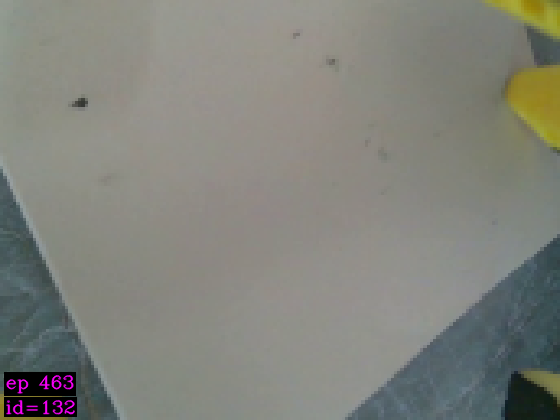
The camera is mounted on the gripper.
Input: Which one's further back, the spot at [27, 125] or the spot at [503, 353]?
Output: The spot at [503, 353], by depth.
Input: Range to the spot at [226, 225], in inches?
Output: It's about 6.1 inches away.
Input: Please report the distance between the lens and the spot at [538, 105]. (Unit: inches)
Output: Close to 8.5 inches.
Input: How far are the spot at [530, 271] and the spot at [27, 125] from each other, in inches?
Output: Straight line: 8.9 inches.
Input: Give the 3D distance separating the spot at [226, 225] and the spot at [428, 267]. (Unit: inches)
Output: The distance is about 3.6 inches.
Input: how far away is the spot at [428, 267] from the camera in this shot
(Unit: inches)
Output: 7.8 inches, roughly.
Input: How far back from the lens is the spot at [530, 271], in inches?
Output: 9.2 inches or so.
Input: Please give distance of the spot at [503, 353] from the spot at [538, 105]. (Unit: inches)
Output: Around 4.5 inches.
